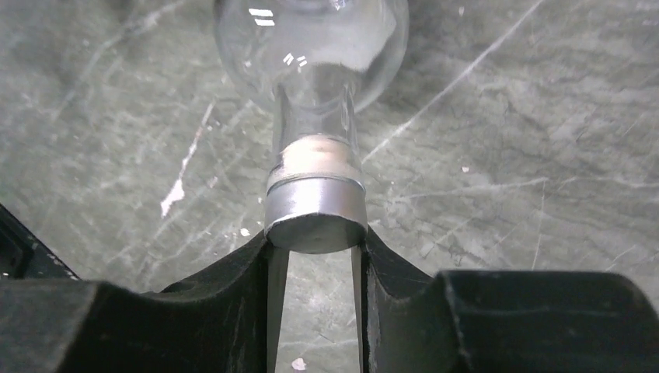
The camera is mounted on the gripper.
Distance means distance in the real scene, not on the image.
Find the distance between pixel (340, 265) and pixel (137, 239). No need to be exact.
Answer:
Approximately 8 inches.
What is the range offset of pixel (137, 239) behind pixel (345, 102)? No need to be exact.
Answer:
Approximately 7 inches.
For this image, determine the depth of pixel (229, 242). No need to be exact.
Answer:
Approximately 11 inches.
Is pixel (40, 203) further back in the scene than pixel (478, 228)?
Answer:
Yes.
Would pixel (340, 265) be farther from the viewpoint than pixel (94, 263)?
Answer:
No.
